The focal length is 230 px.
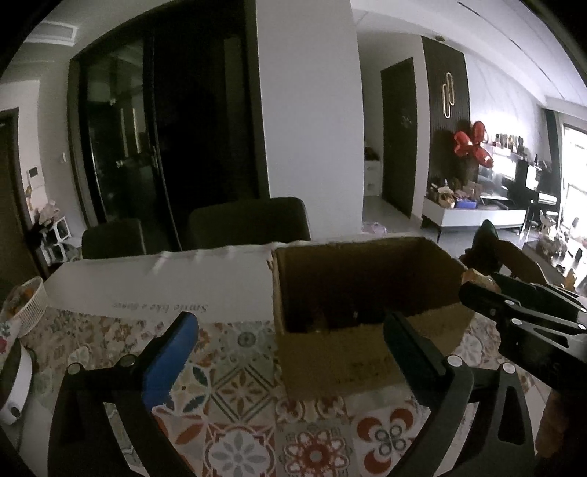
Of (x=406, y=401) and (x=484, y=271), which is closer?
(x=406, y=401)

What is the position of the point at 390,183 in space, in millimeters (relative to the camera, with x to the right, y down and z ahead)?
(1467, -979, 3010)

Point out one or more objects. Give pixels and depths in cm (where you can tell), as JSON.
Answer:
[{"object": "white basket", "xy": [29, 307]}, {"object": "patterned floral cloth", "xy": [234, 421], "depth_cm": 21.8}]

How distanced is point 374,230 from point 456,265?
1.599m

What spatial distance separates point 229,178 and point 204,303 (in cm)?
115.7

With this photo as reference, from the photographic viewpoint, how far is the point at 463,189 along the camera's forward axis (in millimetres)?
1943

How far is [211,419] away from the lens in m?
0.218

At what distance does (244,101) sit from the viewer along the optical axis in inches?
44.06

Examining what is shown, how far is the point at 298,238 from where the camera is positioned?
2.182 feet

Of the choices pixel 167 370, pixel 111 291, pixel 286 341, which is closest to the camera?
pixel 167 370

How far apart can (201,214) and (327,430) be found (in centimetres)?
62.4

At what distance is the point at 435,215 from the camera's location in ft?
6.504

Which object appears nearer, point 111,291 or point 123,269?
point 111,291

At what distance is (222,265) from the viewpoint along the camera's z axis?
55.3 cm

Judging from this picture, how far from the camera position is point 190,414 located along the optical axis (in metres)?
0.221

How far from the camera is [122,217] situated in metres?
1.421

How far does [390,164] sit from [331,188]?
213.5 centimetres

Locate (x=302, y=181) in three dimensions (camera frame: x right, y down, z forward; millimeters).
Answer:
(67, -404, 1307)
